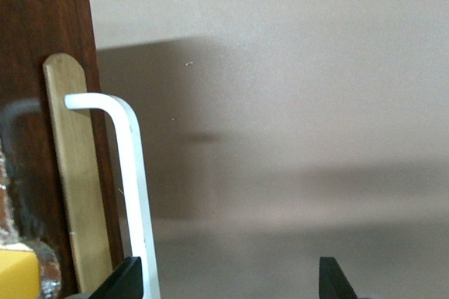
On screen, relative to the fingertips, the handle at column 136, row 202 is higher.
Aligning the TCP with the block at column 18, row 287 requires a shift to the left.
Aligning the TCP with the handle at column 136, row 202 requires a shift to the left.
